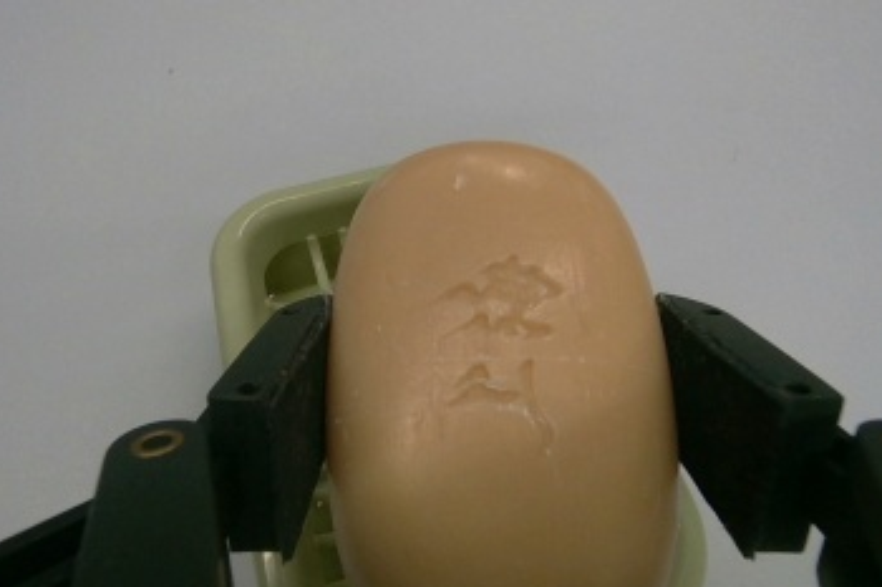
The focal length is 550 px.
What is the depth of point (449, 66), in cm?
21.5
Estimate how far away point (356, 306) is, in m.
0.085
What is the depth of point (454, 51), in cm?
22.0
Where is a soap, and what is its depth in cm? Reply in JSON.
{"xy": [505, 439], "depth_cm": 7.2}
